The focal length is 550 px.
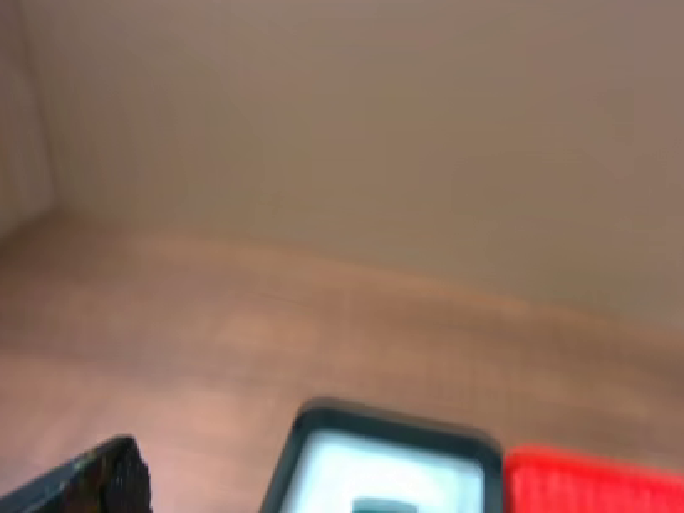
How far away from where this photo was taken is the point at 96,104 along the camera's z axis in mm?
712

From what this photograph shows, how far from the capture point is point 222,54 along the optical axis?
24.89 inches

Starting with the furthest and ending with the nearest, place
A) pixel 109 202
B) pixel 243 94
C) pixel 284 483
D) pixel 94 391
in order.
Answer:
pixel 109 202, pixel 243 94, pixel 94 391, pixel 284 483

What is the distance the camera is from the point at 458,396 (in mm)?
586

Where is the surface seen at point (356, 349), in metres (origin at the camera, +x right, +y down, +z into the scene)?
(0.019, 0.109, 0.641)

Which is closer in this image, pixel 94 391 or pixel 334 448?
pixel 334 448

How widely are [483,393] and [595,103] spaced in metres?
0.339

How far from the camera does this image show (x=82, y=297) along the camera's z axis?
0.691m

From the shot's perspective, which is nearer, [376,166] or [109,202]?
[376,166]

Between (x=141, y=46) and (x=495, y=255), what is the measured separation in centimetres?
48.0

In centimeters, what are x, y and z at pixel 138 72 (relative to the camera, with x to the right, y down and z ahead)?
(-23.1, -21.2, 67.2)

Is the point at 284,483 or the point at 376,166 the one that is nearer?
the point at 284,483

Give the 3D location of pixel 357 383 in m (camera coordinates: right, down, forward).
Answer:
(0.019, 0.139, 0.596)

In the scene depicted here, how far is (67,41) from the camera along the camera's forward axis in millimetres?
674

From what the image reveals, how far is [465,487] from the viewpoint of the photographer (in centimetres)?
48.3

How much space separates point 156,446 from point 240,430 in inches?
2.89

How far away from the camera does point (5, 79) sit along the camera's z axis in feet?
2.440

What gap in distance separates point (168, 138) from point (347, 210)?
0.776ft

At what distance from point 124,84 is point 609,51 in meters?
0.546

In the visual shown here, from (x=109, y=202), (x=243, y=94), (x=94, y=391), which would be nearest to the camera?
(x=94, y=391)

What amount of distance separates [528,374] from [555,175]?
9.35 inches

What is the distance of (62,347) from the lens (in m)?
0.618

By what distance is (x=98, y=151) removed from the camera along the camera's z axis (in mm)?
748
